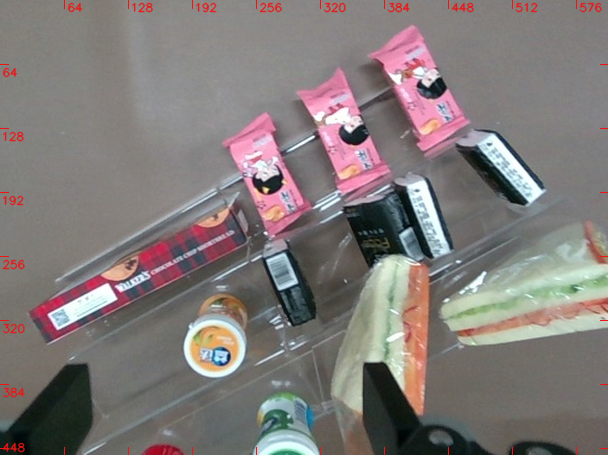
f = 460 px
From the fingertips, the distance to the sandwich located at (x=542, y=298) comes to 29.6 cm.
